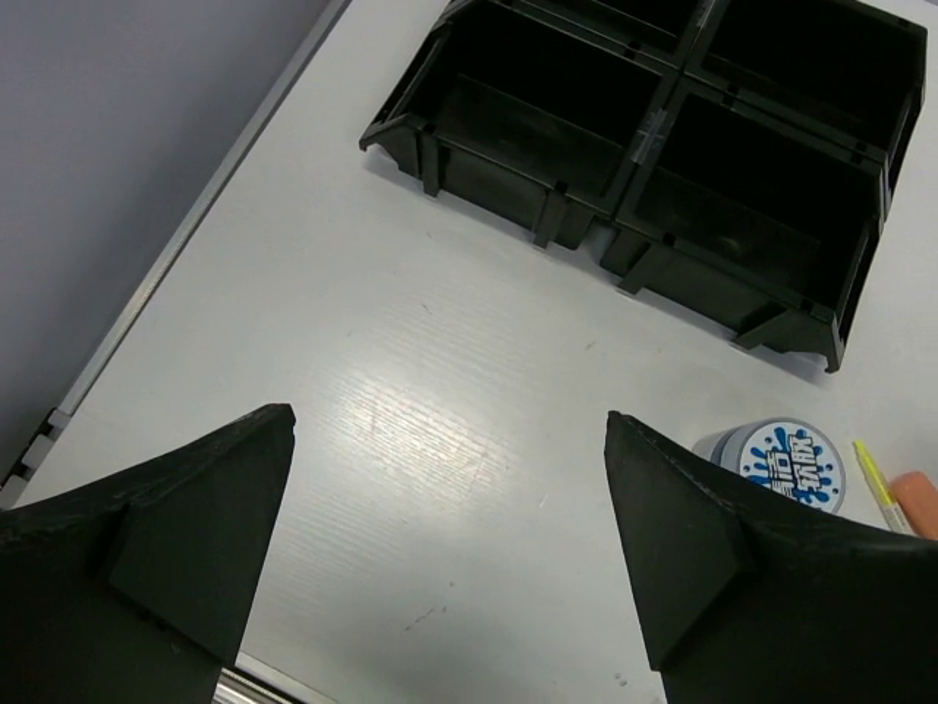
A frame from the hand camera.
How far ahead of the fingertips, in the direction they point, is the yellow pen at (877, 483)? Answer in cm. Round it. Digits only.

10

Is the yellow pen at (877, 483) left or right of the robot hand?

right

